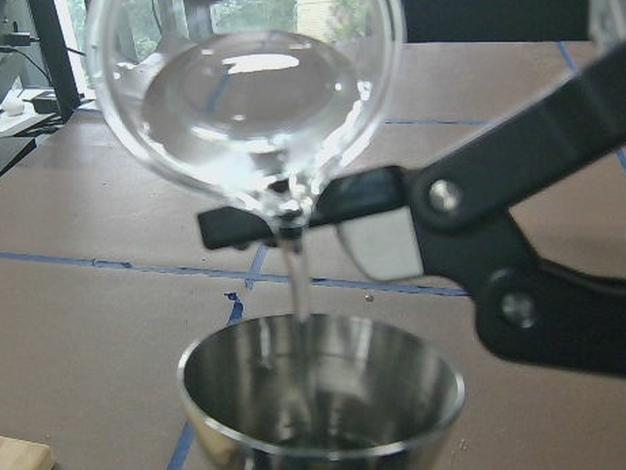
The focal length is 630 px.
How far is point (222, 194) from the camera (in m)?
0.117
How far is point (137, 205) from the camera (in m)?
0.771
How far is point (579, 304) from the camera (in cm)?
9.7
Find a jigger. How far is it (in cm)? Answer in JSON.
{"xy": [319, 417], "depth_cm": 19.3}
